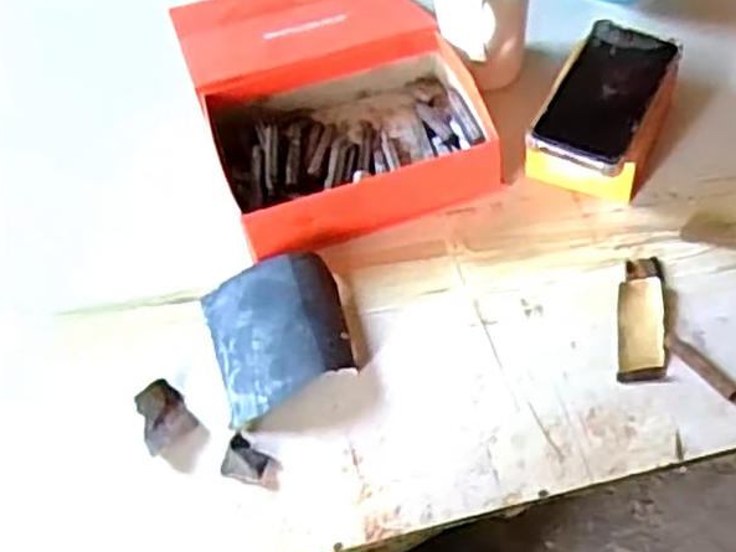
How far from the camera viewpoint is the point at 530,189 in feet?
2.247

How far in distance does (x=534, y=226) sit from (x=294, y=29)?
0.936 ft

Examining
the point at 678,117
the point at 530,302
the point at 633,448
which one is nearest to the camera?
the point at 633,448

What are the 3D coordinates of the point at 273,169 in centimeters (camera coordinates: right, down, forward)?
(-7.1, -8.2, 68.4)

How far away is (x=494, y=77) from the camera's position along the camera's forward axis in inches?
28.11

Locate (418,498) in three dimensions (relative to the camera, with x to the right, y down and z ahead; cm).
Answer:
(3.2, 14.1, 54.8)

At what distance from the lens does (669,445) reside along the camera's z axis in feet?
1.798

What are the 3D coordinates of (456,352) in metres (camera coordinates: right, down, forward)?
(0.062, 0.054, 0.605)

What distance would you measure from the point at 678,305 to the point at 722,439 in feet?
0.349

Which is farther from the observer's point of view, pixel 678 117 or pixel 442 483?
pixel 678 117

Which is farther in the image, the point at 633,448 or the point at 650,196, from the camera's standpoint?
the point at 650,196

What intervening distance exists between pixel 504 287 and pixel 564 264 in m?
0.050

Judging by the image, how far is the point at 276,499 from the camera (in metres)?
0.567

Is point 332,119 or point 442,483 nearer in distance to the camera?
point 442,483

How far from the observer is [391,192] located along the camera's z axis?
2.187 ft

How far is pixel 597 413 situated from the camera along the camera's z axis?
56.6 cm

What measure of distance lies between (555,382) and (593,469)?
0.066 meters

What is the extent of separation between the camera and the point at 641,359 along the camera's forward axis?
58.2 centimetres

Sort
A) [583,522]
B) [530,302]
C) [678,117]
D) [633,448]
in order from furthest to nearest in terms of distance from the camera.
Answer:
1. [583,522]
2. [678,117]
3. [530,302]
4. [633,448]

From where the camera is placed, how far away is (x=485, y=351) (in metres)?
0.603

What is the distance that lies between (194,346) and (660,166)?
385 millimetres

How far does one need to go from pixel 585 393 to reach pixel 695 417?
0.246ft

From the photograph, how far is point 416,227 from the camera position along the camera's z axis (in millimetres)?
670
